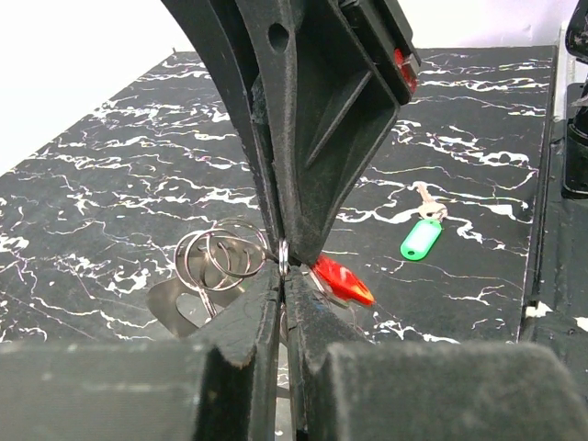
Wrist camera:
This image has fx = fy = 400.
- measured depth of the spot at pixel (137, 261): 398 millimetres
- farthest of the spot at pixel (9, 57) and the spot at pixel (301, 292): the spot at pixel (9, 57)
- viewer distance to the spot at pixel (406, 87): 165 millimetres
- depth order the spot at pixel (99, 148) vs the spot at pixel (247, 72) - farther: the spot at pixel (99, 148)
